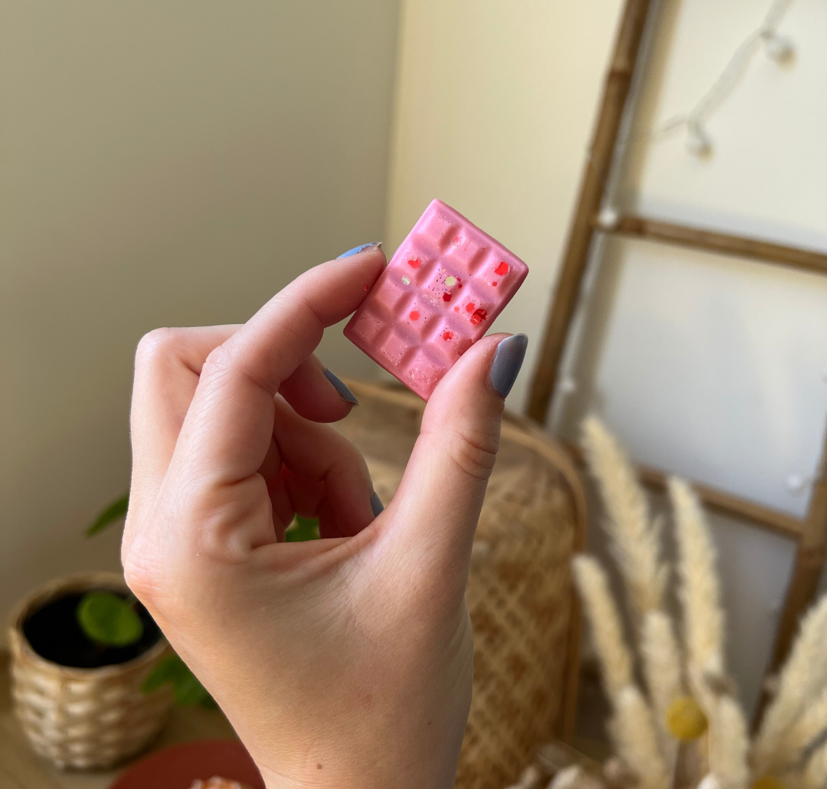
**Question:** the depth at the potted plant near (99,664)?
**Answer:** 0.901m

**Question:** At what distance from the camera does the wicker basket planter near (83,693) appear?
**Answer:** 0.858m

**Question:** How far would I have to move to get from the potted plant near (99,664) to the wicker basket planter near (83,693) in a straight line?
**Answer:** 0.045m

**Question:** Quick sanity check: the spot at (99,368) more than 2m out from the camera? Reply YES or NO.
**Answer:** NO

**Question:** The spot at (455,505) — depth?
**Answer:** 0.547m

**Question:** Estimate depth: the spot at (737,351).
**Answer:** 1.031m

**Question:** Estimate depth: the spot at (612,402).
**Answer:** 1.133m

